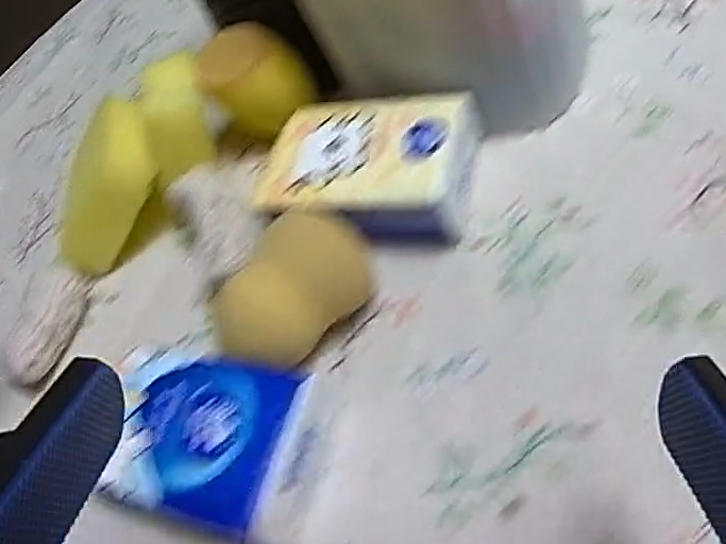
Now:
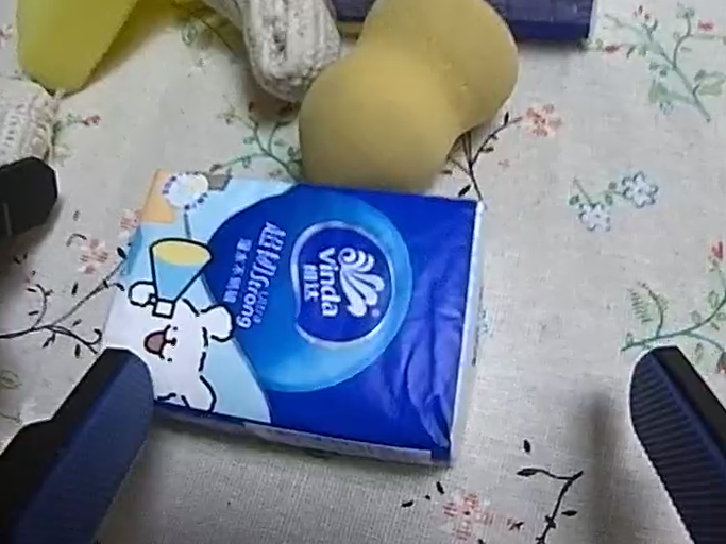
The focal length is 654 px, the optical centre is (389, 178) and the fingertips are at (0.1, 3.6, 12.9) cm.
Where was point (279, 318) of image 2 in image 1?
[173, 441]
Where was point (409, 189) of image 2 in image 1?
[276, 366]
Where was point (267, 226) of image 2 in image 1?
[177, 385]
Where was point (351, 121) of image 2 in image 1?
[242, 316]
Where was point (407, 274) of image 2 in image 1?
[251, 422]
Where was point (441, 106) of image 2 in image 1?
[301, 306]
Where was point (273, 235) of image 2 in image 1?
[179, 390]
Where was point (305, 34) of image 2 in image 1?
[233, 247]
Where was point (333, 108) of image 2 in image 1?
[231, 307]
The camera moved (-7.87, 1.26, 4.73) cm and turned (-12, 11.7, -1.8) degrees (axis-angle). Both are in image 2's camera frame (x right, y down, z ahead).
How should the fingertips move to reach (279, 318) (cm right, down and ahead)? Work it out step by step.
In image 1: (173, 441)
Lens distortion: too large to triangulate
Depth by eye ≈ 11.8 cm
Right of the camera = (x - centre x) * depth / focal length = (279 - 389) * 11.8 / 654 = -2.0 cm
Down from the camera = (y - centre y) * depth / focal length = (318 - 178) * 11.8 / 654 = 2.5 cm
From the fingertips = (right, down, depth) - fingertips = (-2.0, 2.5, 11.8) - (0.1, 3.6, 12.9) = (-2.1, -1.1, -1.1) cm
Would the fingertips close on that exact spot? maybe
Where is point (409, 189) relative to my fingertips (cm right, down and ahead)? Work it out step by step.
In image 1: (276, 366)
Lens distortion: small
With the camera's turn undone = (276, 366) rotated by (12, -11.7, 1.8) degrees = (134, 225)
Disparity in x = 134 - 409 = -275 px
Pixels from centre = 134 - 389 = -255 px
Depth = (focal length * move right - pixels from centre * move ahead) / disparity = (654 * (-7.87) - (-255) * 4.73) / (-275) = (-5146.98 - (-1206.15)) / (-275) = -3940.83 / (-275) = 14.3 cm
Right of the camera = (x - centre x) * depth / focal length = (409 - 389) * 14.3 / 654 = 0.4 cm
Down from the camera = (y - centre y) * depth / focal length = (189 - 178) * 14.3 / 654 = 0.2 cm
From the fingertips = (right, down, depth) - fingertips = (0.4, 0.2, 14.3) - (0.1, 3.6, 12.9) = (0.3, -3.4, 1.4) cm
Would the fingertips close on that exact spot? no
